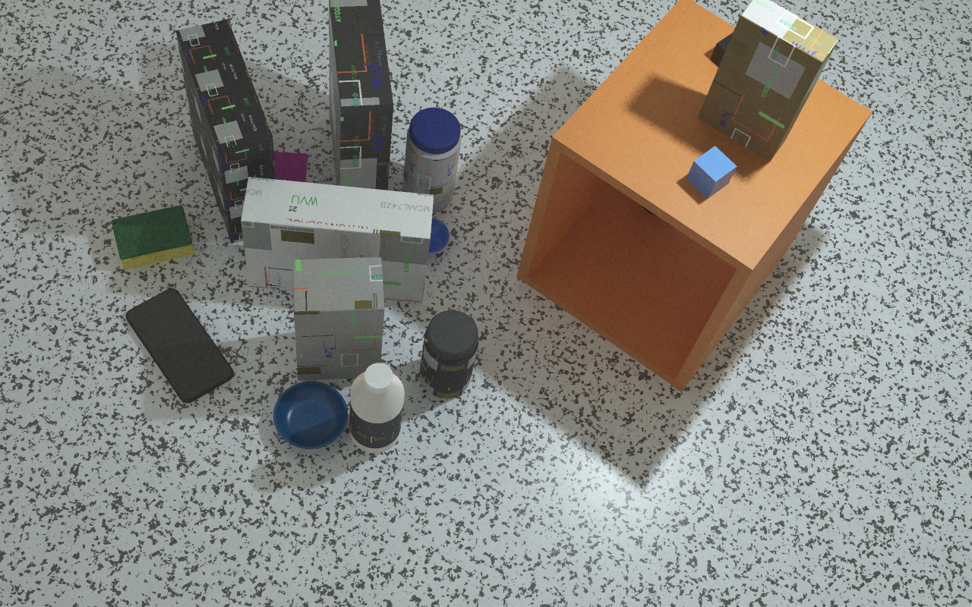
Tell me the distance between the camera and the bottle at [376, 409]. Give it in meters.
1.34 meters
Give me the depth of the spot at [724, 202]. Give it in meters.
1.29 meters
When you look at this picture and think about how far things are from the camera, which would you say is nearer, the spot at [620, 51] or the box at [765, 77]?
the box at [765, 77]
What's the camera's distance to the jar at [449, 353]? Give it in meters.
1.38 meters
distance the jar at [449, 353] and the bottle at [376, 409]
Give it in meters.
0.10 meters
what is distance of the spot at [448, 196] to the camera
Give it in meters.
1.58 meters
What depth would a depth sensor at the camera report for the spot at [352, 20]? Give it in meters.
1.44 meters
